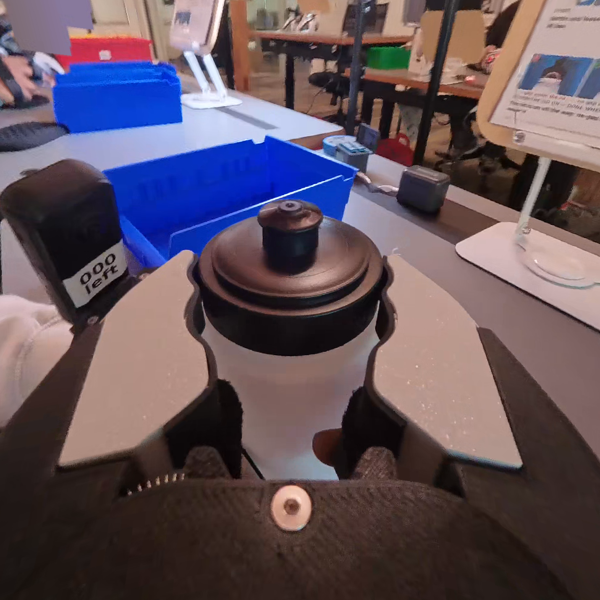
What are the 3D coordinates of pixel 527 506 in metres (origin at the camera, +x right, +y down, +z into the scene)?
(0.037, 0.033, 0.058)

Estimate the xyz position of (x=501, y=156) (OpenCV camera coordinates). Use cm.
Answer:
(135.7, -97.5, 224.9)

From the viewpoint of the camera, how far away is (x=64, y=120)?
0.740 metres

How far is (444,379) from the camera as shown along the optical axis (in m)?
0.078

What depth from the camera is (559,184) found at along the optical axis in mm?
1747

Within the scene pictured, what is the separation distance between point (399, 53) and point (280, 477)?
2497 millimetres

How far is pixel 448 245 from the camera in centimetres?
51.3

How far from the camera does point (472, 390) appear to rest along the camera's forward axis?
7.6 cm

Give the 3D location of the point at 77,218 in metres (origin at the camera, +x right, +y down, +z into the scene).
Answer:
(-0.104, -0.038, 0.152)

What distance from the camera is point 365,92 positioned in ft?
6.905

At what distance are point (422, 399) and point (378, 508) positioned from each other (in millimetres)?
27

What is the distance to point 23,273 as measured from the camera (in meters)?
0.427

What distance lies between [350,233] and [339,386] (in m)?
0.217

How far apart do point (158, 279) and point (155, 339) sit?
1.09 inches

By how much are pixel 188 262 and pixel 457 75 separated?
220.6 cm

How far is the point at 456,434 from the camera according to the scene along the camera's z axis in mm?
68

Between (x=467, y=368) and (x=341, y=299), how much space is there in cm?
3.9

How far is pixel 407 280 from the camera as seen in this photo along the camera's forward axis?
109 millimetres
